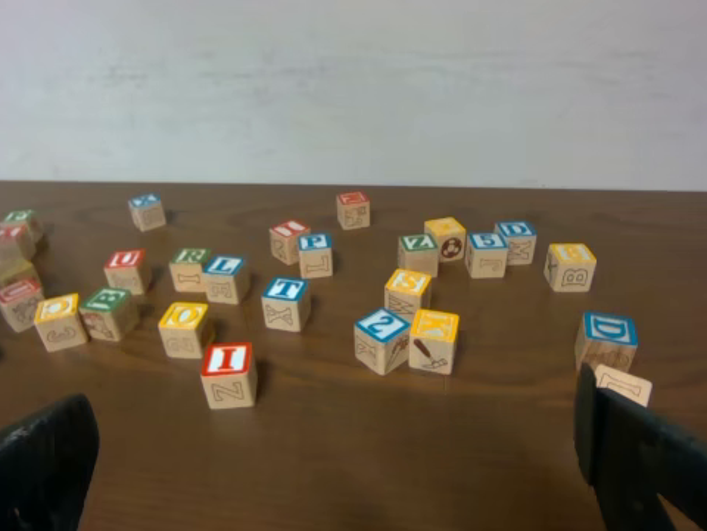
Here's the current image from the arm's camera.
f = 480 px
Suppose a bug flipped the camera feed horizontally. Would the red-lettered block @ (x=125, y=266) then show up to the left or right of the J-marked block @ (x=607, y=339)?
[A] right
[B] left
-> [A] right
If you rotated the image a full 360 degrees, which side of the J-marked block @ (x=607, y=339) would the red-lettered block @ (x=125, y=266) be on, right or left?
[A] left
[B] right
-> [A] left
